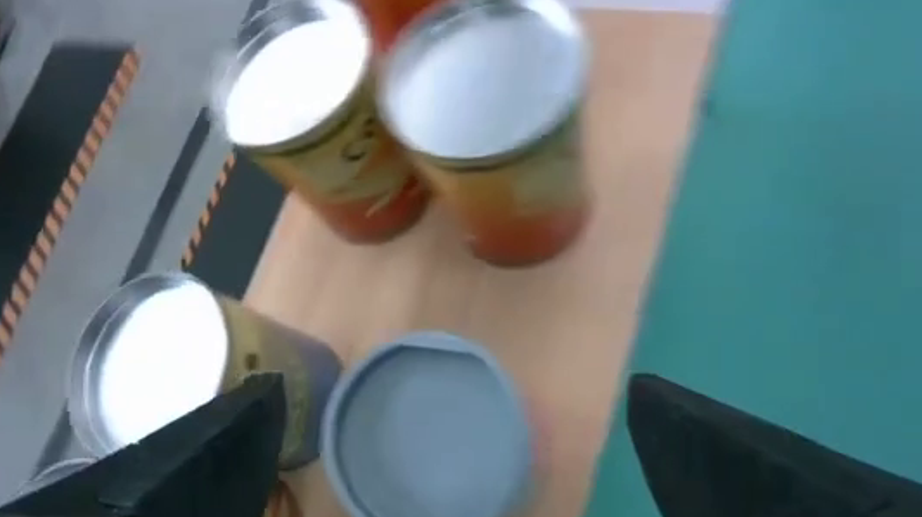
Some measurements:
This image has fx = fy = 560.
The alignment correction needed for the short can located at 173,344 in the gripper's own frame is 92 mm to the left and 26 mm down.
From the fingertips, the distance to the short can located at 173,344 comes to 124 mm.
